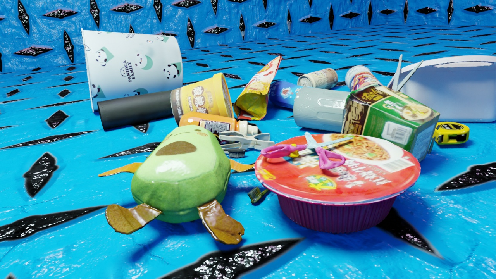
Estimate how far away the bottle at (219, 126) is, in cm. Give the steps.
Edge pixels: (179, 120), (259, 132)
True size ~ 15.5 cm
Size in pixels = sqrt((259 - 179)**2 + (132 - 120)**2) = 81 px
Focal length ~ 360 px
Distance from the camera = focal length * true size / size in pixels = 360 * 15.5 / 81 = 68.9 cm
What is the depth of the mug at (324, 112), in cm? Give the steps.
Edge pixels: (293, 105), (343, 112)
True size ~ 10.1 cm
Size in pixels = sqrt((343 - 293)**2 + (112 - 105)**2) = 50 px
Distance from the camera = focal length * true size / size in pixels = 360 * 10.1 / 50 = 72.7 cm
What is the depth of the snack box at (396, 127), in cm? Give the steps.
Edge pixels: (345, 103), (433, 135)
True size ~ 14.2 cm
Size in pixels = sqrt((433 - 345)**2 + (135 - 103)**2) = 94 px
Distance from the camera = focal length * true size / size in pixels = 360 * 14.2 / 94 = 54.4 cm
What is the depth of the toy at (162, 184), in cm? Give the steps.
Edge pixels: (98, 175), (229, 175)
True size ~ 17.5 cm
Size in pixels = 229 - 98 = 131 px
Distance from the camera = focal length * true size / size in pixels = 360 * 17.5 / 131 = 48.1 cm
